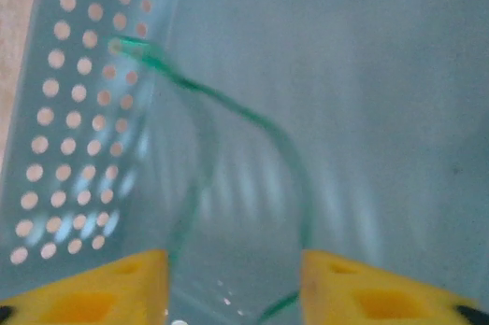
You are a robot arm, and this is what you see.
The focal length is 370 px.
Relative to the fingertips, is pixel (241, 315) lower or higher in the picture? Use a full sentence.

In the picture, pixel (241, 315) appears lower than the fingertips.

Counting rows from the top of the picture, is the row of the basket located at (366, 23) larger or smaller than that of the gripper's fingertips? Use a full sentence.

The row number is smaller for the basket located at (366, 23).

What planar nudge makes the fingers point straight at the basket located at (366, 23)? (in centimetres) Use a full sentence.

Centering the claw on the basket means moving it 6.2 centimetres right and 4.3 centimetres up.

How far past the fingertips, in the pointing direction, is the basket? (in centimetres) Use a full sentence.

Along the gripper's pointing direction, the basket lies ahead of the fingertips by 10.5 centimetres.

